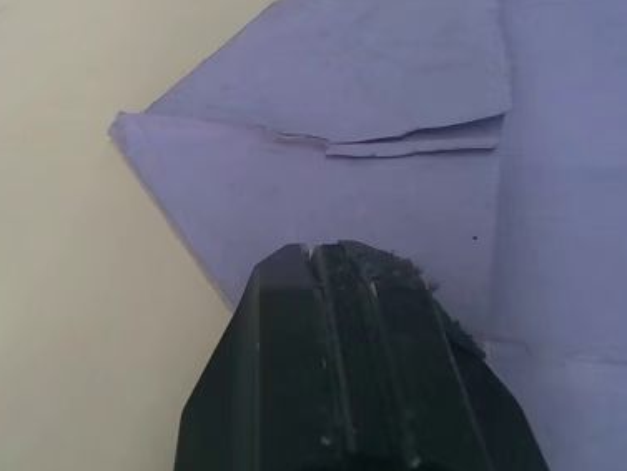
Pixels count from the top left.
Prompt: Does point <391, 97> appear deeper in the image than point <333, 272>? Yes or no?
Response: yes

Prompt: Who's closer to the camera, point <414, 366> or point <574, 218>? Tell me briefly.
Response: Point <414, 366> is in front.

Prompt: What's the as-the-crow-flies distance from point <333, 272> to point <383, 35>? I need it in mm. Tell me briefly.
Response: 64 mm

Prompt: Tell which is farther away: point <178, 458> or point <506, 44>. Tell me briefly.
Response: It's point <506, 44>.

